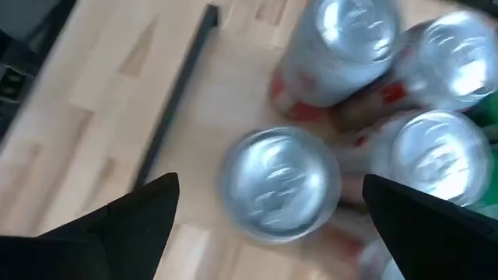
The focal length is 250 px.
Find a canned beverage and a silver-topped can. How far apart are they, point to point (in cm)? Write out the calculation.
Canned beverage: at (441, 78), depth ≈ 14.6 cm
Silver-topped can: at (281, 179), depth ≈ 12.6 cm
Difference across the image ≈ 11.1 cm
Depth difference = 14.6 - 12.6 = 2.0 cm
Distance = √(difference across the image² + depth difference²) = √(11.1² + 2.0²) = 11.3 cm
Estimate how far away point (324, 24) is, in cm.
14.4
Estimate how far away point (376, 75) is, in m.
0.15
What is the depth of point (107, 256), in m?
0.06
